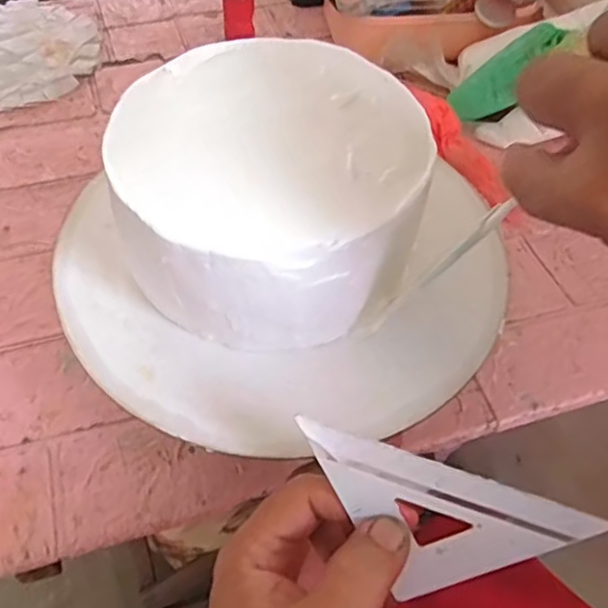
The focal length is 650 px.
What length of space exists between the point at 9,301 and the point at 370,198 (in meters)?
0.30

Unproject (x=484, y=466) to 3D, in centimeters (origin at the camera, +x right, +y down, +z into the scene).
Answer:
(25.5, 23.0, 95.4)

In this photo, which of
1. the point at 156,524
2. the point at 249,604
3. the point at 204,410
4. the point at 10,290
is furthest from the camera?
the point at 10,290

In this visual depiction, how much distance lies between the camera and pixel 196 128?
0.29m

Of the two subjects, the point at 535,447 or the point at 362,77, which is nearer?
the point at 362,77

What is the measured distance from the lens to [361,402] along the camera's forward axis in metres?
0.31

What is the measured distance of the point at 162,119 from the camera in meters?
0.30

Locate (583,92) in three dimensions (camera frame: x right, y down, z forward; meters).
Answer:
(0.074, -0.056, 0.171)

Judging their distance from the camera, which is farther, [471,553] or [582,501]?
[582,501]

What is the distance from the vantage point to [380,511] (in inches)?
9.97

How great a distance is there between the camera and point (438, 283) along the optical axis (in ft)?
1.14

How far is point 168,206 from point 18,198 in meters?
0.30

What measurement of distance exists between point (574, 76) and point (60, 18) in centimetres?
62.9

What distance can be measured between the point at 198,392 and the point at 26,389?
16.7 cm

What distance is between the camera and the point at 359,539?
0.798 feet

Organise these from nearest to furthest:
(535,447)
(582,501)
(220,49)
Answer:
(220,49) → (582,501) → (535,447)

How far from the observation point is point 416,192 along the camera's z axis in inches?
11.07

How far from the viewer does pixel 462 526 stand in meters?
0.25

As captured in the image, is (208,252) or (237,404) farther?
(237,404)

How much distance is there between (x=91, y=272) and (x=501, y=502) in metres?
0.23

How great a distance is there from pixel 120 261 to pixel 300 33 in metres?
0.44

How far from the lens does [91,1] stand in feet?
2.25

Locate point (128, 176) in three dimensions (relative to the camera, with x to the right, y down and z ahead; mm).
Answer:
(-76, -55, 273)
